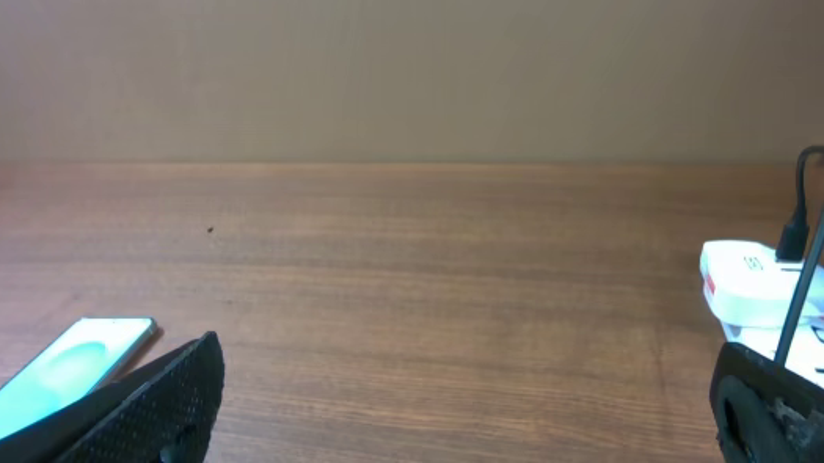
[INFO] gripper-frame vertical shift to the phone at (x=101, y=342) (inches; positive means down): 7.6
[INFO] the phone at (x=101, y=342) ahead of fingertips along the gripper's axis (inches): 8.5
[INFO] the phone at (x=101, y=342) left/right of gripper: left
